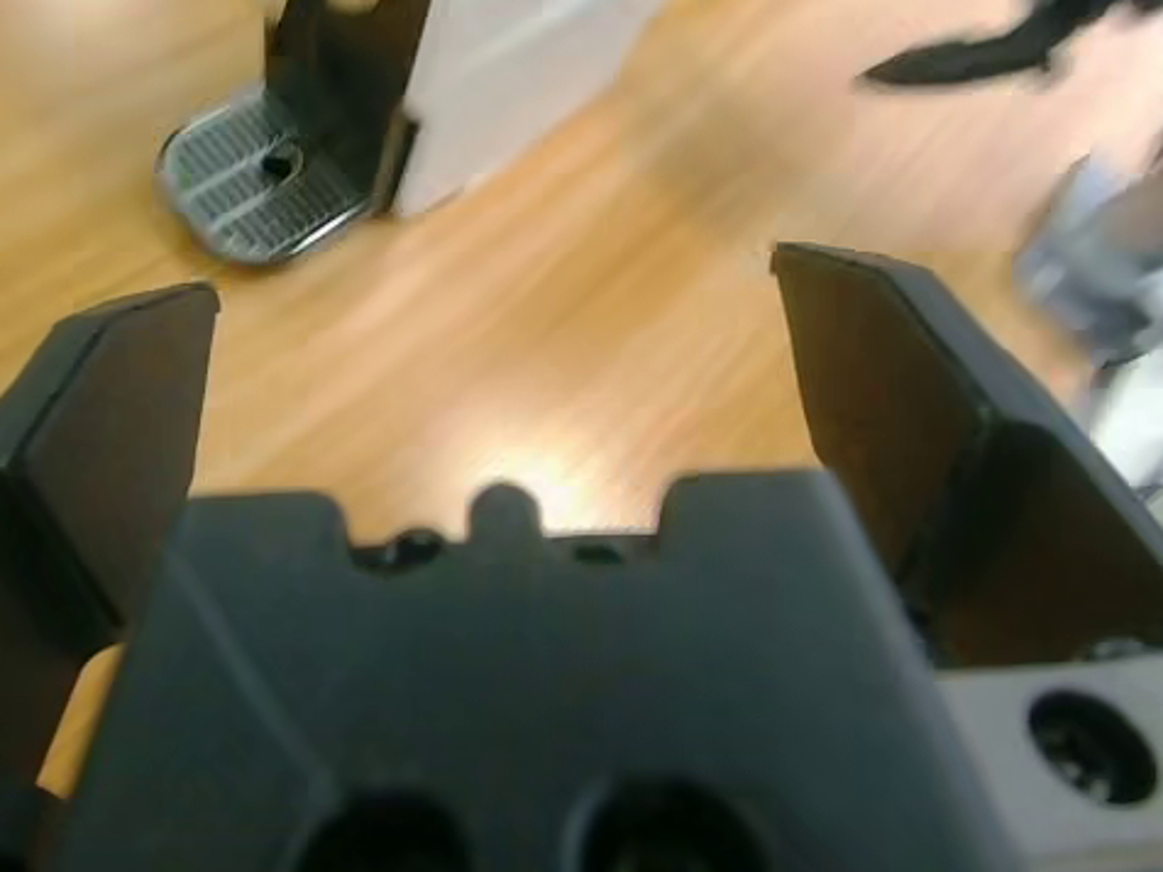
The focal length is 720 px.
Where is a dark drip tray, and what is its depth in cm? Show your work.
Location: (255, 191)
Edge pixels: (188, 122), (312, 246)
Apparent size = sqrt((312 - 188)^2 + (246 - 122)^2) = 175 px
Physical size ≈ 8.7 cm
Depth = focal length * physical size / apparent size = 720 * 8.7 / 175 = 35.8 cm
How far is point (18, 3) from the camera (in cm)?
38.0
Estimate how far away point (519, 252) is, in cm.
42.1
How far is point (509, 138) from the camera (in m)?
0.409
